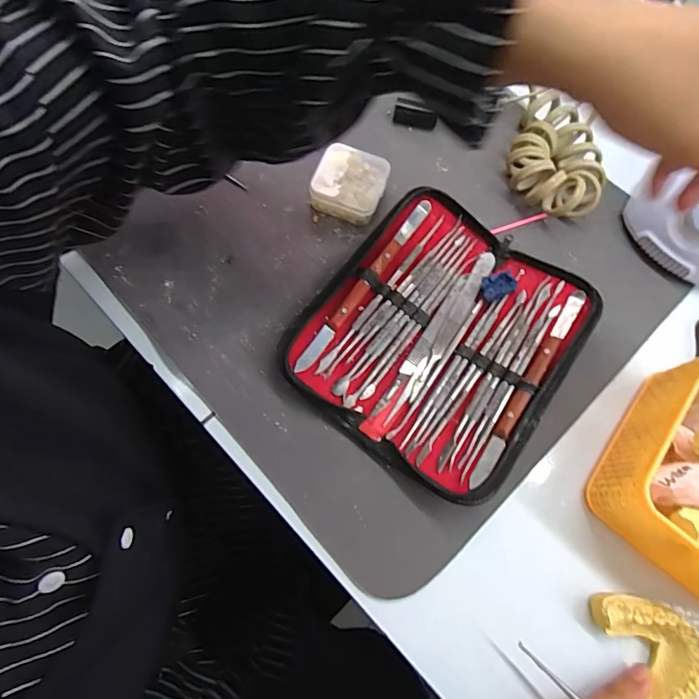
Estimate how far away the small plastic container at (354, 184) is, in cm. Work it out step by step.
Endpoints: (314, 171), (383, 196)
Real size ≈ 5.9 cm
Size in the image = √((383 − 314)² + (196 − 171)²) = 73 px
Focal length ≈ 450 px
Distance = focal length × real size / size in the image = 450 × 5.9 / 73 = 36.4 cm
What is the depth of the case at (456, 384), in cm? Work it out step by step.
Endpoints: (326, 284), (541, 418)
Real size ≈ 18.4 cm
Size in the image = √((541 − 326)² + (418 − 284)²) = 253 px
Distance = focal length × real size / size in the image = 450 × 18.4 / 253 = 32.7 cm
